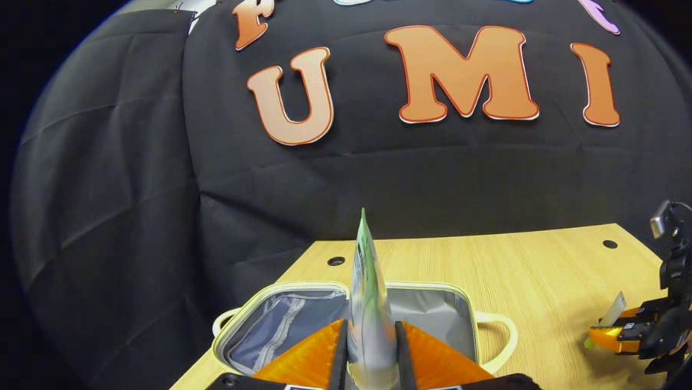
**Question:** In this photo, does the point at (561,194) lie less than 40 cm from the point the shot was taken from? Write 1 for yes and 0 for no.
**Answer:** 1

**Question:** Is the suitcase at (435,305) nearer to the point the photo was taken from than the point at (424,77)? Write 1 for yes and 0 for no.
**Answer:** 1

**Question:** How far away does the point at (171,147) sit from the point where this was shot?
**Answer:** 25 cm.

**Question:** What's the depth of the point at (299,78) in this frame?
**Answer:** 19 cm.

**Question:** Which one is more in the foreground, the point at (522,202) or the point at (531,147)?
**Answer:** The point at (531,147).

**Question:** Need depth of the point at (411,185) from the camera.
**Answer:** 20 cm.

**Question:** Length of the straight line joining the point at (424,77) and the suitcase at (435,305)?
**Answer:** 18 cm.

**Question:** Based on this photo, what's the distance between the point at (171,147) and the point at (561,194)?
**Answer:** 43 cm.

